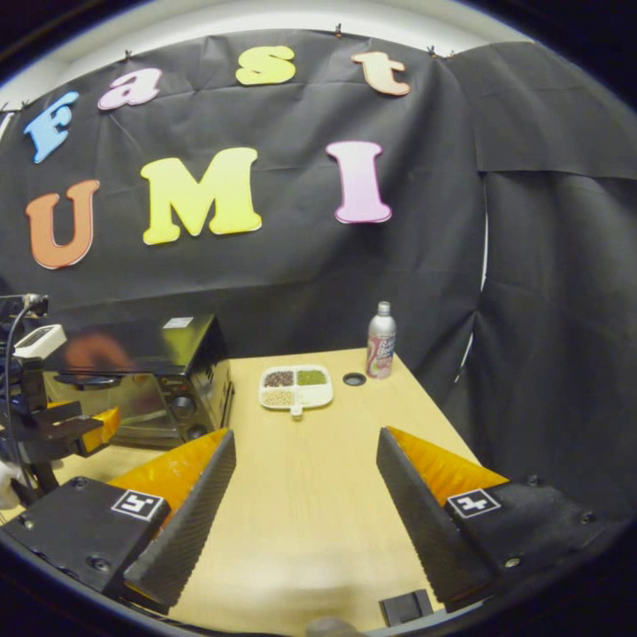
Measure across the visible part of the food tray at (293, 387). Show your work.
Actual size ≈ 15.7 cm
Opposite edges: (258, 393), (331, 388)
Size in pixels = √((331 − 258)² + (393 − 388)²) = 73 px
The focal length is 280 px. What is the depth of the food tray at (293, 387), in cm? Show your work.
Distance = focal length × actual size / size in pixels = 280 × 15.7 / 73 = 60.2 cm
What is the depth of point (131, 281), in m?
0.712
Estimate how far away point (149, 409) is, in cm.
38.2
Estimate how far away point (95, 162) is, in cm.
52.2
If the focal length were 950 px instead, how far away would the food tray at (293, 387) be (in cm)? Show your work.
Distance = focal length × actual size / size in pixels = 950 × 15.7 / 73 = 204.3 cm
